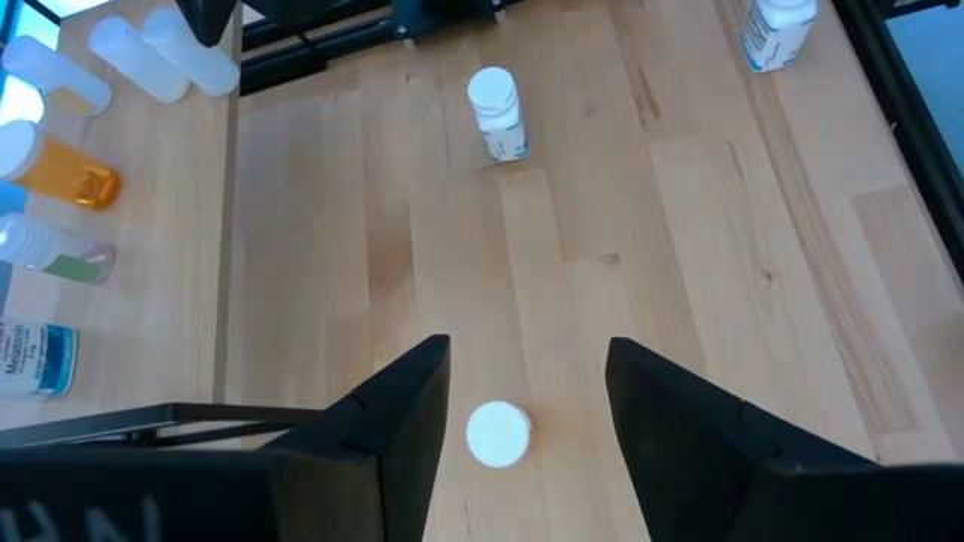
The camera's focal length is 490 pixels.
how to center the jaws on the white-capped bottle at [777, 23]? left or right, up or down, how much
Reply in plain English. Jog 22.4 centimeters right and 11.4 centimeters up.
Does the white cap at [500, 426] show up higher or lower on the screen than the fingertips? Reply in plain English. In the 2D image, the white cap at [500, 426] appears lower than the fingertips.
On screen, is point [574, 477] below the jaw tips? Yes.
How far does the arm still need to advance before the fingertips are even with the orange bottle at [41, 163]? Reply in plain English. Around 24.4 centimeters to go.
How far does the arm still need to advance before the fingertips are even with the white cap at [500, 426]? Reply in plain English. 19.0 centimeters.
